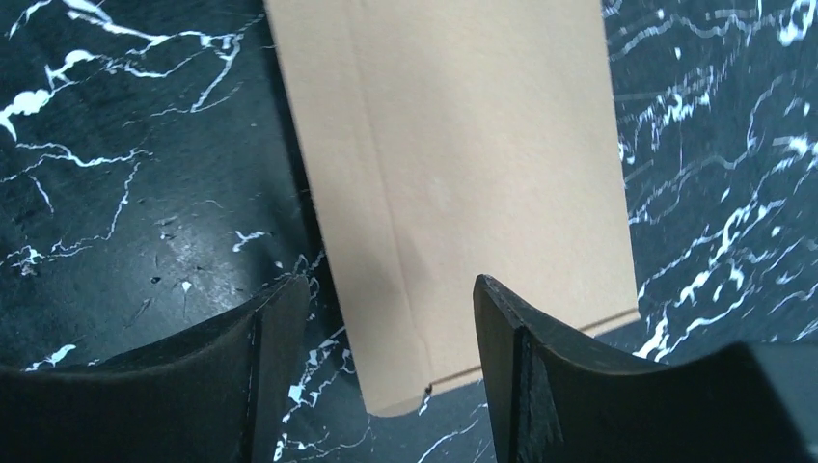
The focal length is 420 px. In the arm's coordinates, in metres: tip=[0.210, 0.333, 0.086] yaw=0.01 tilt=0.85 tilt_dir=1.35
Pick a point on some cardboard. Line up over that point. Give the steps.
Cardboard: at (449, 92)
Where the gripper would land: (370, 271)
Offset right in the picture ≈ 0.037 m
Offset up in the picture ≈ 0.080 m
Picture right, in the arm's axes = (cos(yaw), sin(yaw)) = (cos(0.01), sin(0.01)) = (1.000, 0.010)
Picture up, in the arm's axes = (-sin(yaw), cos(yaw)) = (-0.010, 1.000)
Move = offset right · picture right + offset up · picture up = 0.037 · (1.000, 0.010) + 0.080 · (-0.010, 1.000) = (0.036, 0.080) m
Target = tip + move = (0.210, 0.333) + (0.036, 0.080) = (0.246, 0.413) m
Distance to move = √(0.036² + 0.080²) = 0.088 m
Lined up to begin with (within 0.02 m)? 0.088 ≥ 0.02, so no
